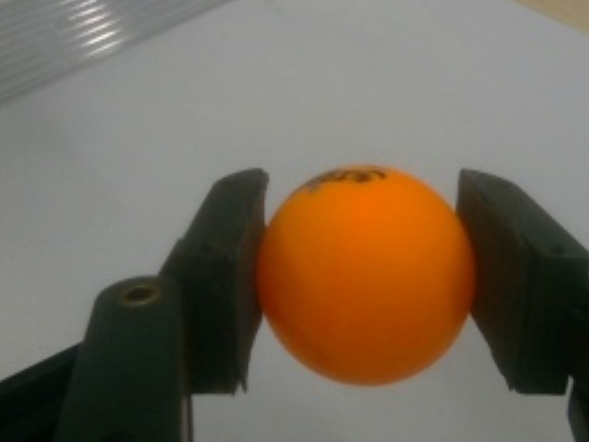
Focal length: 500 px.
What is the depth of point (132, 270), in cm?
20.7
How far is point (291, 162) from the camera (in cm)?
24.5
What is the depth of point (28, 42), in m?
0.30
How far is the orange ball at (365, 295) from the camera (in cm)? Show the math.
Physical span ≈ 3.3 cm
Opposite edges: (365, 166), (365, 383)
Span in pixels = 383 - 166 = 217 px
Depth = focal length * physical span / span in pixels = 500 * 3.3 / 217 = 7.6 cm
